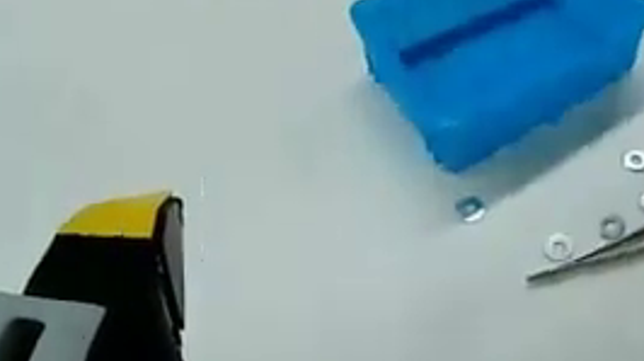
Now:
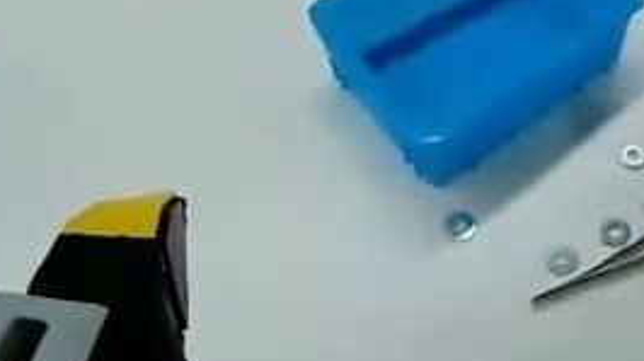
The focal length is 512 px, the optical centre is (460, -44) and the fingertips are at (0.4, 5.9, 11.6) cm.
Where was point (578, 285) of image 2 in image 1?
[571, 270]
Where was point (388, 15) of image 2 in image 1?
[423, 18]
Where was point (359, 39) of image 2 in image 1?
[395, 39]
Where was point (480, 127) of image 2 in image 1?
[495, 123]
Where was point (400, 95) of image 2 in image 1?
[427, 91]
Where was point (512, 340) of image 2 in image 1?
[510, 318]
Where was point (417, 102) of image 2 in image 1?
[441, 98]
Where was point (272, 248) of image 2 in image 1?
[296, 225]
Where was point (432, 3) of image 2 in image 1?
[464, 10]
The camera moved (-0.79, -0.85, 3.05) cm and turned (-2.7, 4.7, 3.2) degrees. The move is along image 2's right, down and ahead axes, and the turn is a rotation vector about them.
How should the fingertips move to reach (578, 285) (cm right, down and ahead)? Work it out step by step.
Same point in image 1: (571, 270)
Lens distortion: too large to triangulate
Depth by eye ≈ 20.2 cm
Right of the camera ≈ 5.6 cm
Down from the camera ≈ 15.6 cm
From the fingertips = (right, down, depth) - fingertips = (5.6, 15.6, 20.2) - (0.4, 5.9, 11.6) = (5.2, 9.7, 8.6) cm
If I closed now, would that point be between the fingertips? no
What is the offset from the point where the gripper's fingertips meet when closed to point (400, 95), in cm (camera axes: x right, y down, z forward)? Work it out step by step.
Same point in image 1: (427, 91)
Lens distortion: small
Without the rotation = (427, 91) rotated by (2.7, -4.7, -3.2) degrees = (392, 69)
Parallax in y = 69 - 95 = -26 px
Pixels from centre = 69 - (-44) = 113 px
Depth = (focal length * move down - pixels from centre * move ahead) / parallax = (512 * (-0.85) - 113 * 3.05) / (-26) = (-435.2 - 344.65) / (-26) = -779.85 / (-26) = 30.0 cm
Right of the camera ≈ -3.6 cm
Down from the camera ≈ 8.4 cm
From the fingertips = (right, down, depth) - fingertips = (-3.6, 8.4, 30.0) - (0.4, 5.9, 11.6) = (-4.0, 2.5, 18.4) cm
If I closed now, would that point be between the fingertips? no
